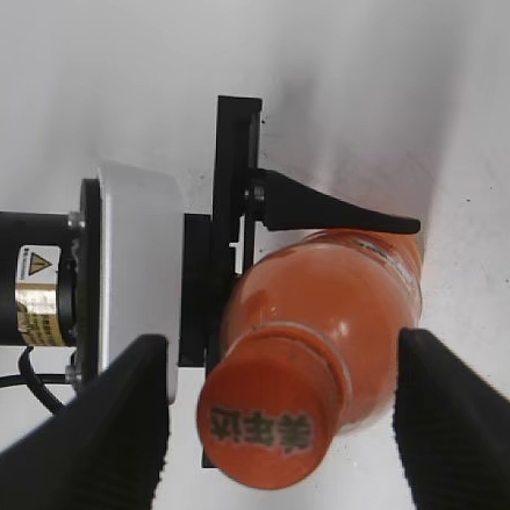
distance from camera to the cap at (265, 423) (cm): 11
